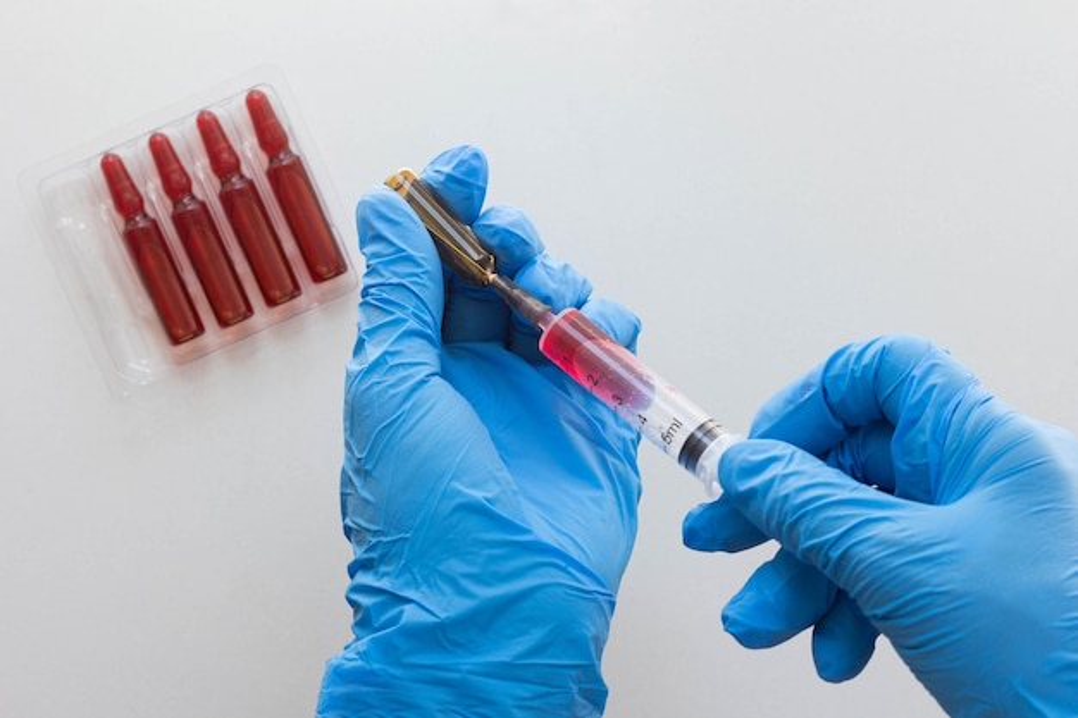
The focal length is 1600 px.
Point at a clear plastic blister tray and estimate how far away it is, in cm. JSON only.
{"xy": [192, 231], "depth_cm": 48.9}
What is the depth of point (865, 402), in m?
0.404
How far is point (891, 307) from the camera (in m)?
0.499
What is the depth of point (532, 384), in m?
0.443
